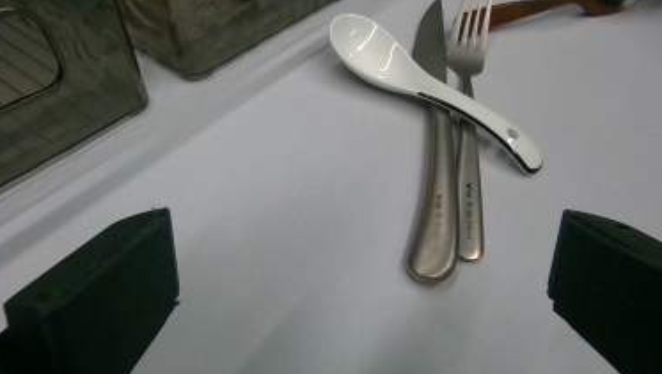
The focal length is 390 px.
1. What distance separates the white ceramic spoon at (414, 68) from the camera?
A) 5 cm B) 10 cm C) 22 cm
C)
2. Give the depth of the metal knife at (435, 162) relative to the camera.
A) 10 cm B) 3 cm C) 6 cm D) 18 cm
D)
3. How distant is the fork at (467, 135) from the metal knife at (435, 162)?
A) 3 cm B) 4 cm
A)
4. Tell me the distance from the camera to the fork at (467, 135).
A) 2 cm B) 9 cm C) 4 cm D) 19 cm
D)
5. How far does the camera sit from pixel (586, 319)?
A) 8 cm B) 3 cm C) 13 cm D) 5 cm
A)
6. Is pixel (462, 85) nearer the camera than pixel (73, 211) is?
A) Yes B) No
B)
